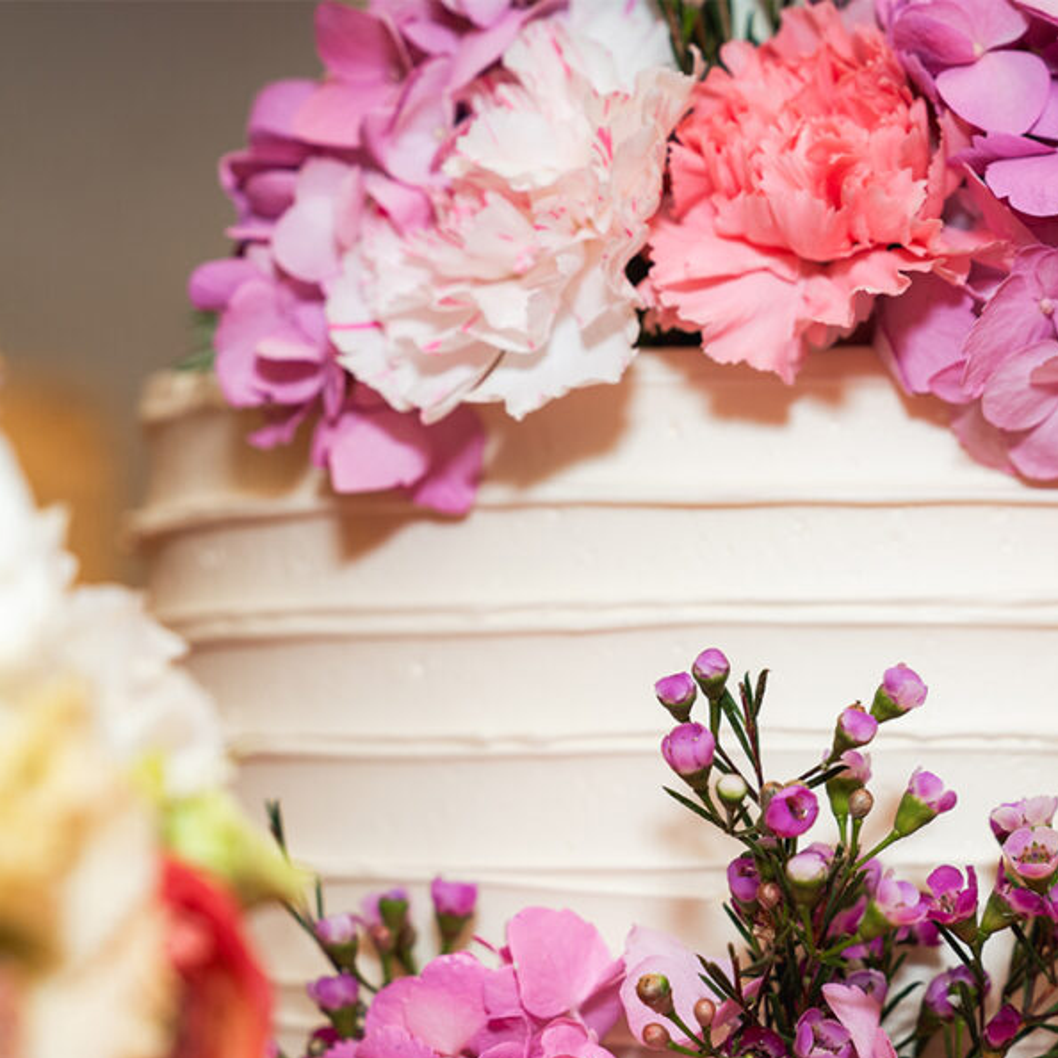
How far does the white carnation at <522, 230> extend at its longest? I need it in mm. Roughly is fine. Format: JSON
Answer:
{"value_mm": 75}
